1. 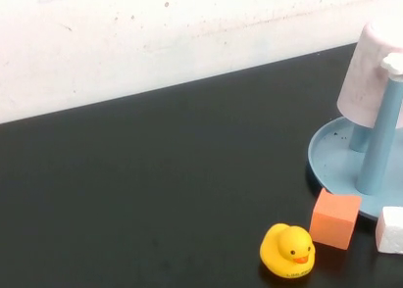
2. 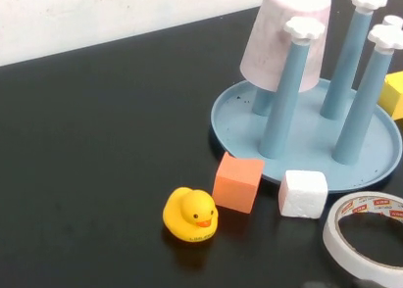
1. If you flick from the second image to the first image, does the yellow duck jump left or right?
right
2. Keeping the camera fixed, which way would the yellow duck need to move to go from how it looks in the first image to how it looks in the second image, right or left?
left
